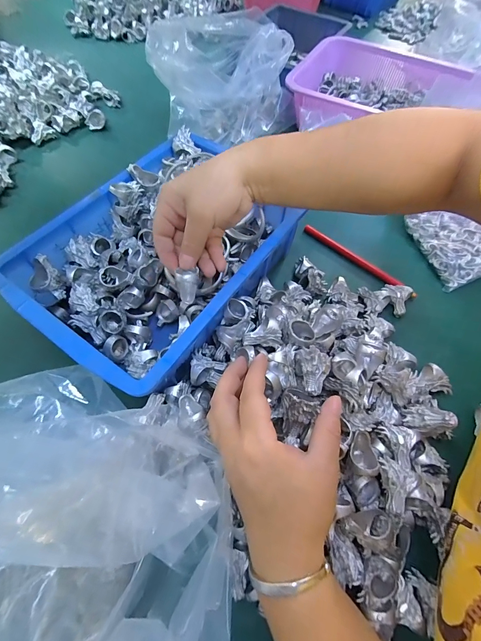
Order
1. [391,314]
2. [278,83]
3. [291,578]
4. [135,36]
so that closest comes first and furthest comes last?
[291,578], [391,314], [278,83], [135,36]

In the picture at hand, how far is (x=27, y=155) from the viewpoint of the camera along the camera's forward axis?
1.603 ft

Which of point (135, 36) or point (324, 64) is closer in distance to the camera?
point (324, 64)

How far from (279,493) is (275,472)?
0.038 ft

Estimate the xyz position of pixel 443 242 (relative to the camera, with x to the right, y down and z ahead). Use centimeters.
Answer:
(27.2, -10.4, 40.4)

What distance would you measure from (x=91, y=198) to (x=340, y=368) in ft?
1.076

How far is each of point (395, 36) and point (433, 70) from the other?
0.318 meters

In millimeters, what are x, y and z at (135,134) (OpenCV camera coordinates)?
(-186, -332, 535)

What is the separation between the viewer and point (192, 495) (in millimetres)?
242

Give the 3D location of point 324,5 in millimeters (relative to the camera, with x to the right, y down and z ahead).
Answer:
(224, -833, 781)

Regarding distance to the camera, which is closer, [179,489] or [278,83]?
[179,489]

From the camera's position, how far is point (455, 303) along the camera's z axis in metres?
0.388

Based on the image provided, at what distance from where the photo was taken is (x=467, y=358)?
1.176ft

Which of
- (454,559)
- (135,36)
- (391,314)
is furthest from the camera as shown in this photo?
(135,36)

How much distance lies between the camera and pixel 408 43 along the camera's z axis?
27.71 inches

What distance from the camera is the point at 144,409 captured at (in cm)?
27.7

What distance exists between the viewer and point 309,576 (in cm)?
18.8

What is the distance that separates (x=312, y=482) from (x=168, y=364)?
0.138 metres

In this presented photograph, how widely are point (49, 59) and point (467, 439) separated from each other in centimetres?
91.6

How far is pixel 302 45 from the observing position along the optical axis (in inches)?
27.01

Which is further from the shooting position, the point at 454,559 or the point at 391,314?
the point at 391,314

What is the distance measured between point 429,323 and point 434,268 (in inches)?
3.21

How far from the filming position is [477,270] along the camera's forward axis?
1.286ft
